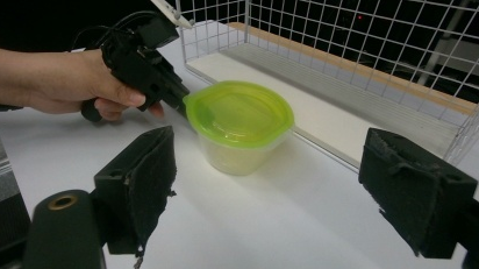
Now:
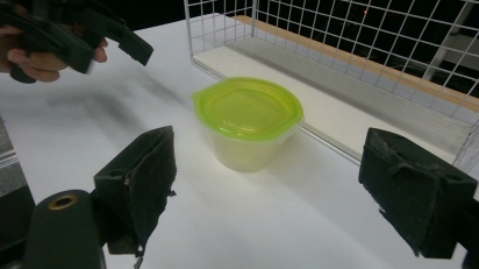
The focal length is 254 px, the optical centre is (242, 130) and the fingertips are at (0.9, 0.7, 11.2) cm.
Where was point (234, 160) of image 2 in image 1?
[225, 164]
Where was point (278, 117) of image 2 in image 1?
[270, 121]
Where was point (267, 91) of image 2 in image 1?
[259, 95]
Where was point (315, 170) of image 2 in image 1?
[307, 174]
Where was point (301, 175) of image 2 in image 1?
[293, 179]
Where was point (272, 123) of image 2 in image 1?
[265, 128]
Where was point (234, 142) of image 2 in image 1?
[225, 146]
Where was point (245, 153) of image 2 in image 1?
[237, 157]
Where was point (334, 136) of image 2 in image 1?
[325, 140]
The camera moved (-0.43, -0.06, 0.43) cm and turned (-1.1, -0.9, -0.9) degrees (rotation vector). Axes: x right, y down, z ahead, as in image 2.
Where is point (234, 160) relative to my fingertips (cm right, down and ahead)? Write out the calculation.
In image 1: (225, 164)
Lens distortion: small
Without the rotation = (225, 164) rotated by (1.1, 0.9, 0.9) degrees = (229, 159)
Parallax in x = 229 − 234 = -5 px, too small to triangulate
Depth ≈ 25.6 cm
Right of the camera = (x − centre x) × depth / focal length = (234 − 242) × 25.6 / 254 = -0.8 cm
Down from the camera = (y − centre y) × depth / focal length = (160 − 130) × 25.6 / 254 = 3.0 cm
From the fingertips = (right, down, depth) − fingertips = (-0.8, 3.0, 25.6) − (0.9, 0.7, 11.2) = (-1.7, 2.3, 14.4) cm
Is that point where the fingertips would close? no
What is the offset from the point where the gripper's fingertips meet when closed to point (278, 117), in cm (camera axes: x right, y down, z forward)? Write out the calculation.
In image 1: (270, 121)
Lens distortion: small
Without the rotation = (270, 121) rotated by (1.1, 0.9, 0.9) degrees = (274, 117)
Parallax in x = 274 − 278 = -4 px, too small to triangulate
Depth ≈ 25.0 cm
Right of the camera = (x − centre x) × depth / focal length = (278 − 242) × 25.0 / 254 = 3.5 cm
Down from the camera = (y − centre y) × depth / focal length = (117 − 130) × 25.0 / 254 = -1.3 cm
From the fingertips = (right, down, depth) − fingertips = (3.5, -1.3, 25.0) − (0.9, 0.7, 11.2) = (2.6, -2.0, 13.8) cm
Is that point where the fingertips would close? no
